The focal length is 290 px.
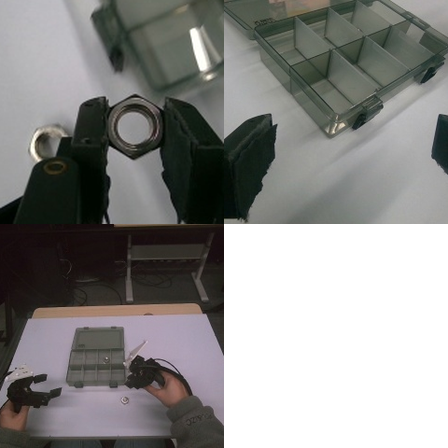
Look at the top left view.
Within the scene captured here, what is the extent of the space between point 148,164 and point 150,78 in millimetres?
46

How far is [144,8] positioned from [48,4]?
0.199 ft

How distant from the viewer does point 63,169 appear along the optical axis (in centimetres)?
6.7

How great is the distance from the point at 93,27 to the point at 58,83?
0.039 metres

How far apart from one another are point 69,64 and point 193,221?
0.378 feet

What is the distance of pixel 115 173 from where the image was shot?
0.153 meters

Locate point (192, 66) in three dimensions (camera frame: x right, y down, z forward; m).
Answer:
(0.044, -0.025, 0.161)

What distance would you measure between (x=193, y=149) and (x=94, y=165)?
0.024 meters

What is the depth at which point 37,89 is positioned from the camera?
164 millimetres

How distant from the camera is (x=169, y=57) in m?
0.163

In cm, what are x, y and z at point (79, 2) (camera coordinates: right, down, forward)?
(-1.9, -6.6, 17.2)

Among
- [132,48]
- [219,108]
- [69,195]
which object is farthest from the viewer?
[219,108]

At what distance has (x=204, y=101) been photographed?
158 millimetres

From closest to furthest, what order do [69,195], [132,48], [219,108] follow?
[69,195] → [132,48] → [219,108]

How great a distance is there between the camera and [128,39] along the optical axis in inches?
5.10

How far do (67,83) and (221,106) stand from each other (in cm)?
8.5

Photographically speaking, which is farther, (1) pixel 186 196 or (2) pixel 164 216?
(2) pixel 164 216

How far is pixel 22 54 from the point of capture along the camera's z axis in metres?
0.168

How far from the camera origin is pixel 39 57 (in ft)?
0.549

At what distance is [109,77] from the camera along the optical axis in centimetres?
16.3

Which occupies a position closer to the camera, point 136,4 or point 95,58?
point 136,4

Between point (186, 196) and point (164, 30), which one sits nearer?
point (186, 196)

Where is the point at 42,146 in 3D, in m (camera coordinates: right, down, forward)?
(-0.037, 0.018, 0.155)
